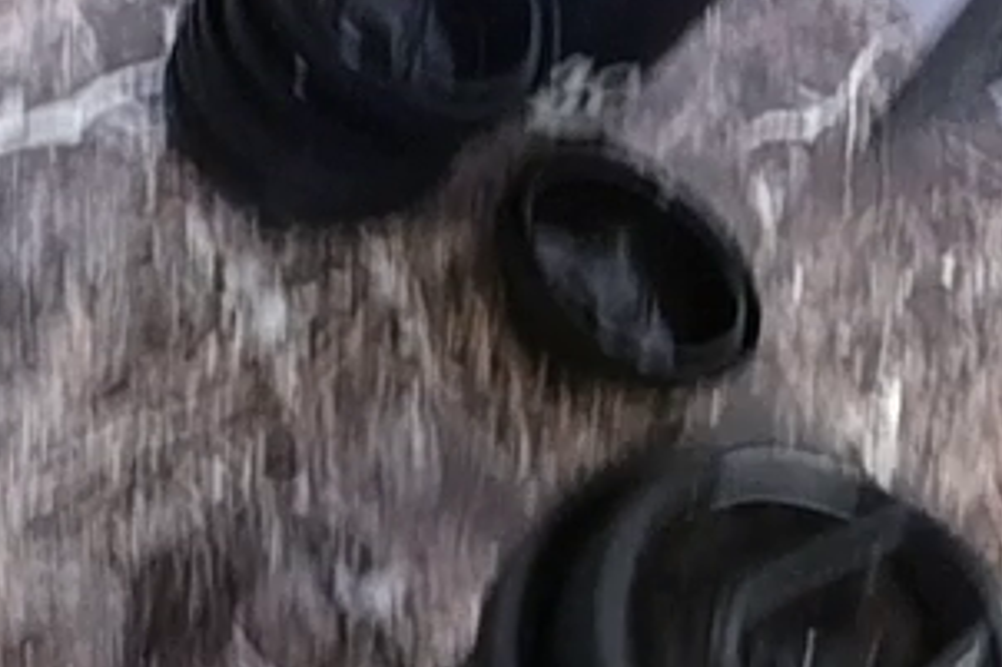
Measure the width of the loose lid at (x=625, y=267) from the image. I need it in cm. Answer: I'd say 8.6 cm.
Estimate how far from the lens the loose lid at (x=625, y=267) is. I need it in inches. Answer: It's about 14.2 in away.
